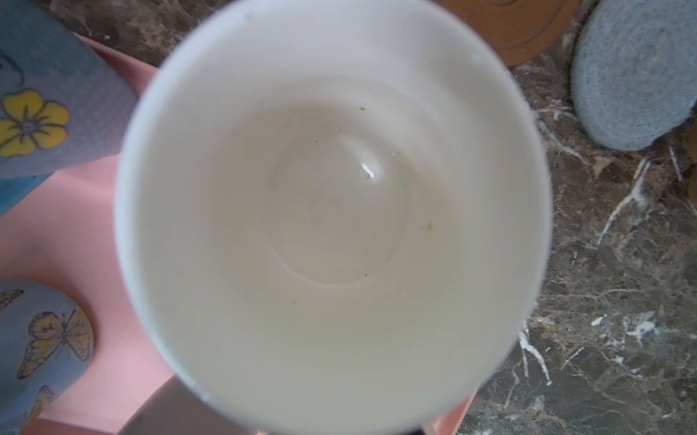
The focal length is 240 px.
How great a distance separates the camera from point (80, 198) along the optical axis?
0.161 meters

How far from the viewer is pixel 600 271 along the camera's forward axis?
0.207 m

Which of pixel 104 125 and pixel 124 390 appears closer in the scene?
pixel 104 125

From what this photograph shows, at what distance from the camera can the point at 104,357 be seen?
0.601 feet

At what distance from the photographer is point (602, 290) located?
21.1cm

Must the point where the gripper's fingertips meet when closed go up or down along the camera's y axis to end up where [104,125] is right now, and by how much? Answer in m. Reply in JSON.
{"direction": "up", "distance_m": 0.094}

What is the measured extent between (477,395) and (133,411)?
0.948 ft

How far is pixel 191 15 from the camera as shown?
15.1 cm

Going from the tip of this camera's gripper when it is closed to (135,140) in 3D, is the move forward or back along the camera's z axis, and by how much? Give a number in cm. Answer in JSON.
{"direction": "back", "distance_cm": 5.2}

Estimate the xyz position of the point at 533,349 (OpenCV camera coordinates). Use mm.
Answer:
(164, 111, 216)

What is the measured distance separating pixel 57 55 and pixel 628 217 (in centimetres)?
36.7

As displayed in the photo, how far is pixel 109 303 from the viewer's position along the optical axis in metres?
0.176

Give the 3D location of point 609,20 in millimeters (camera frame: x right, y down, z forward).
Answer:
(176, -124, 165)

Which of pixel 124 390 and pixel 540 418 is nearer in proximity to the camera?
pixel 124 390

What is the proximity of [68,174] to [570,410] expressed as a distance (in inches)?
17.58

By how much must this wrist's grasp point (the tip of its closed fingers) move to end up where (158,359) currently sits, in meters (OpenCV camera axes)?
(-0.144, 0.052, 0.092)

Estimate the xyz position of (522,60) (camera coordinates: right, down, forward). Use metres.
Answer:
(0.115, -0.097, 0.162)

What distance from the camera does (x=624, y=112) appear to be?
0.177 metres

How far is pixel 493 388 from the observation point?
221 millimetres

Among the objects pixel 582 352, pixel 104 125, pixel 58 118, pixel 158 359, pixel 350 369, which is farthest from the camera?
pixel 582 352

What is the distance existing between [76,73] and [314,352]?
148 millimetres

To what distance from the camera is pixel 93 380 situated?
186 mm

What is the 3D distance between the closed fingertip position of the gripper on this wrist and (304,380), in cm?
3.9

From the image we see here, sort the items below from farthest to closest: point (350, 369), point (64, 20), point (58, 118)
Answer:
point (64, 20) > point (58, 118) > point (350, 369)

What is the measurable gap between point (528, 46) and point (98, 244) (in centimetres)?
31.5

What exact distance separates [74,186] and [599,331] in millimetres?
424

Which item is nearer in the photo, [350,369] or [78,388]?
[350,369]
